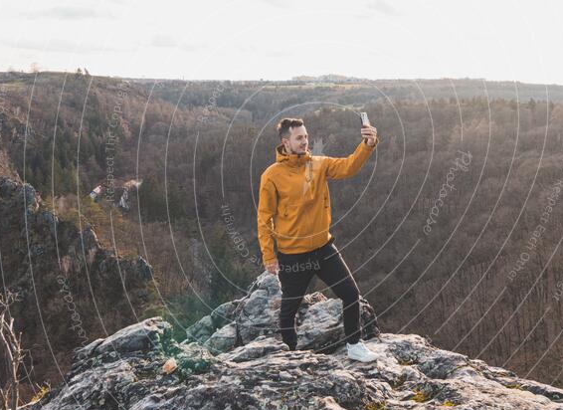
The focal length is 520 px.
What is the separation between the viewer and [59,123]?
75129mm

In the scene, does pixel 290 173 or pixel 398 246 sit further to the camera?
pixel 398 246

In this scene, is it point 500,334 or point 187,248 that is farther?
point 187,248

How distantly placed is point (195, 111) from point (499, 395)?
73.5 m

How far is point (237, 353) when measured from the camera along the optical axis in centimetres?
625

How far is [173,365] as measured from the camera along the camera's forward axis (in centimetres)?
548

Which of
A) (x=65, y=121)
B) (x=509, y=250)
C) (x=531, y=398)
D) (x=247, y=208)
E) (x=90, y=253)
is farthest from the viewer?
(x=65, y=121)

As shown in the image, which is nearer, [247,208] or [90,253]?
[90,253]

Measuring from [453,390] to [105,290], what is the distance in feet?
127

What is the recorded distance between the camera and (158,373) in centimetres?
553

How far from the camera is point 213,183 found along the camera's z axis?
7461 cm

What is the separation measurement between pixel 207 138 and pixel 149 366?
72316 millimetres

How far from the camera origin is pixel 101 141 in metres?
67.5

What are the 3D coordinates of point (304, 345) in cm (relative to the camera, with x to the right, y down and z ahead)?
(29, 172, 643)

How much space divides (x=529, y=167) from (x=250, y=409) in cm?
6178

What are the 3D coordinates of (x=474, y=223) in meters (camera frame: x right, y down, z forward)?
(21.15, 2.01, 56.15)

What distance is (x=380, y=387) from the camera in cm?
536

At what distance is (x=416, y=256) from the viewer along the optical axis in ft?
178

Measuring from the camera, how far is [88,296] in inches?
1642

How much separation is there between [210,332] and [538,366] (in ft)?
89.2

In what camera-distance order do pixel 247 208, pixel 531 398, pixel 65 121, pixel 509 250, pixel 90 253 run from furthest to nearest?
pixel 65 121 → pixel 247 208 → pixel 509 250 → pixel 90 253 → pixel 531 398

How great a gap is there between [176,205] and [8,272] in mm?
27249

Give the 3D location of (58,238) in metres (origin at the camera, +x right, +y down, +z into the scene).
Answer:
(-15.83, 2.35, 38.35)
